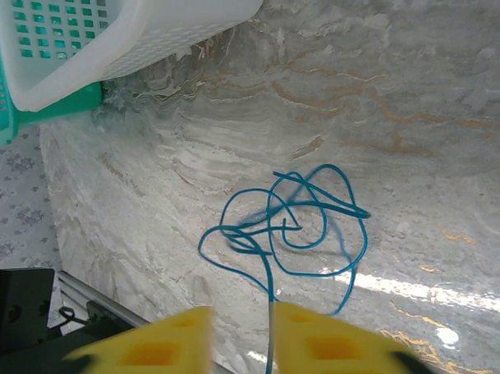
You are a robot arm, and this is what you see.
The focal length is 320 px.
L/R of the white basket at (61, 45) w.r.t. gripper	left
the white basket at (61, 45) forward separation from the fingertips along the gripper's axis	26.1 cm
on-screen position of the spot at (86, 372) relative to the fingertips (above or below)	below
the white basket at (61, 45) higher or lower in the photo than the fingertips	higher
